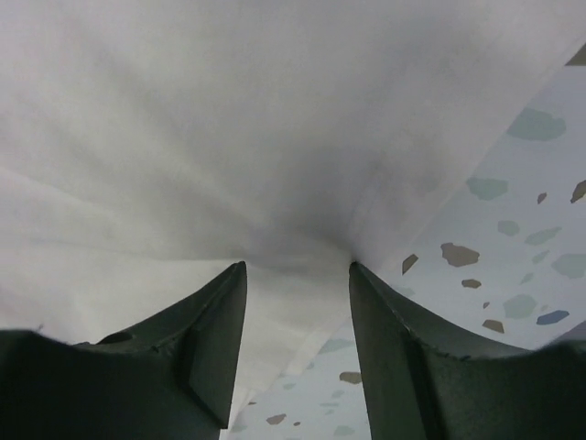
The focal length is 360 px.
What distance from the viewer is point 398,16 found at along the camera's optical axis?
0.321ft

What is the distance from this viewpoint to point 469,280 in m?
0.170

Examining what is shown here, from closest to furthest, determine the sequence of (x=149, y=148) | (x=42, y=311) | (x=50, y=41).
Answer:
1. (x=50, y=41)
2. (x=149, y=148)
3. (x=42, y=311)

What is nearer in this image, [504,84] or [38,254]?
[504,84]

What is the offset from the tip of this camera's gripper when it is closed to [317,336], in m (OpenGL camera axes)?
(0.011, -0.043, -0.047)

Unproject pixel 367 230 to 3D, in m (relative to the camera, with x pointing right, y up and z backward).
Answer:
(0.028, -0.002, -0.148)

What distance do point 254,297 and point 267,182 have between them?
0.066 meters

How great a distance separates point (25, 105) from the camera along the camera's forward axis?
0.368ft

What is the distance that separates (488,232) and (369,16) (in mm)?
100

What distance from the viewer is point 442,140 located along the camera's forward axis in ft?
0.402

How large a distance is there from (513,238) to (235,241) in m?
0.118

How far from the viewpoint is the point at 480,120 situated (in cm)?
11.8

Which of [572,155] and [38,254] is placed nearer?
[572,155]

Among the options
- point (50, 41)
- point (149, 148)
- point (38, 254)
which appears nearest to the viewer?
point (50, 41)

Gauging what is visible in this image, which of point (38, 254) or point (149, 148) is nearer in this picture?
point (149, 148)

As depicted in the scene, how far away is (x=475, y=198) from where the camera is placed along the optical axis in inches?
5.45

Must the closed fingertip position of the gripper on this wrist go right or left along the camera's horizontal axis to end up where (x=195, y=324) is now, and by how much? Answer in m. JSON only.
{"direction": "left", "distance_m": 0.022}

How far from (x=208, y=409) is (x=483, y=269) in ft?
0.443

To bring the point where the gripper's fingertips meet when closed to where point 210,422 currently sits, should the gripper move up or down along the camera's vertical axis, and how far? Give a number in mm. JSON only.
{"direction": "down", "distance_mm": 31}

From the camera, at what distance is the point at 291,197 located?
137 millimetres

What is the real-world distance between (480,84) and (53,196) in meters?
0.154

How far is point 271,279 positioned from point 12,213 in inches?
4.21

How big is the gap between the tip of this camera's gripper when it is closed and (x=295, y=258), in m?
0.009

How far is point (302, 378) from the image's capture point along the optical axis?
22.7cm

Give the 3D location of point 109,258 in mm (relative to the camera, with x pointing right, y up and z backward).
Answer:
(-83, -14, -156)

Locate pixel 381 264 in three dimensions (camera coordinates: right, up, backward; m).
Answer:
(0.036, -0.017, -0.161)

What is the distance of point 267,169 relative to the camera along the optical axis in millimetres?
129
